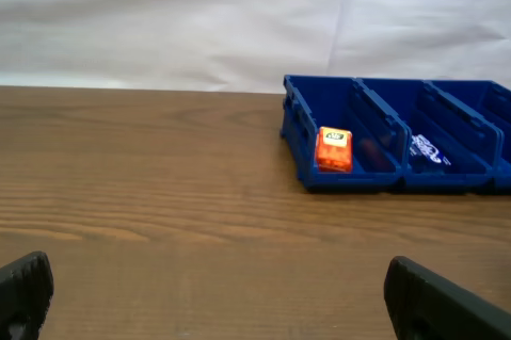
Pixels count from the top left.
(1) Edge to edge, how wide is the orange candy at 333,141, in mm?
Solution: 39
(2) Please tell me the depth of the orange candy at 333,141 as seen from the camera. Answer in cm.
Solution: 39.4
